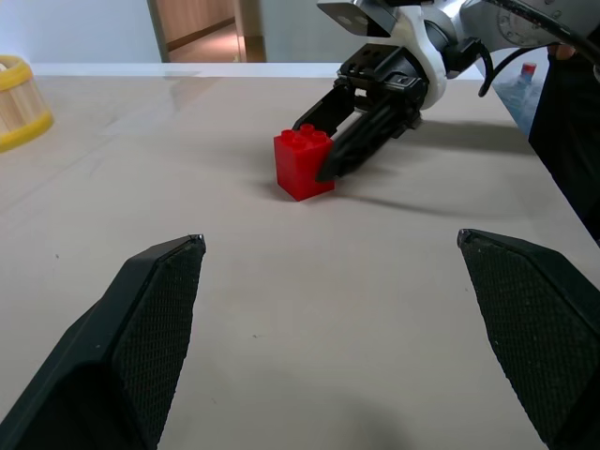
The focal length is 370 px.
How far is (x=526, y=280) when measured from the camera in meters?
0.073

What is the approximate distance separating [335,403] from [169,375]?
3.31 inches

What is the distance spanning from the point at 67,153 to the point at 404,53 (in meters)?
0.329

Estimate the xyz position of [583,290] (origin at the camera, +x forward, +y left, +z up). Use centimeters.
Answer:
(6.5, -5.1, -1.1)

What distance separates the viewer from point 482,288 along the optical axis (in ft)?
0.300

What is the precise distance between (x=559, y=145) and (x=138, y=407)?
3.437 ft

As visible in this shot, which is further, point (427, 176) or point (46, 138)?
point (46, 138)

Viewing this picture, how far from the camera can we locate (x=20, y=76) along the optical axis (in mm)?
353

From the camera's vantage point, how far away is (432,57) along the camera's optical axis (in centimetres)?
24.1

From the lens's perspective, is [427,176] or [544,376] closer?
[544,376]

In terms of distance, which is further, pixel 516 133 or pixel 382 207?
pixel 516 133

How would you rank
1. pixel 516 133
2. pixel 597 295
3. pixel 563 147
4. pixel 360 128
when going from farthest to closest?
pixel 563 147
pixel 516 133
pixel 360 128
pixel 597 295

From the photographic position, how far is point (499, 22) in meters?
0.259

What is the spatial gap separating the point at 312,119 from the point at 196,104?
8.83 inches

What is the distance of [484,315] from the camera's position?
0.091 meters

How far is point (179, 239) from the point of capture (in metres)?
0.094

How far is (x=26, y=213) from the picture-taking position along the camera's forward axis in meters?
0.277

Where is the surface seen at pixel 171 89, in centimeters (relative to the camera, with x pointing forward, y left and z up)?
(51.0, 18.0, 19.1)

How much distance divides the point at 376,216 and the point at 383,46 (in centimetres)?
12.1

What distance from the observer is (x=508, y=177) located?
0.874ft

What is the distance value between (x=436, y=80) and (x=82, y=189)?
11.17 inches

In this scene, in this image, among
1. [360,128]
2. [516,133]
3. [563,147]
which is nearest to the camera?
[360,128]

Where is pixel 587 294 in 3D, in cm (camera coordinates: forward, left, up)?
(6.4, -5.0, -1.2)
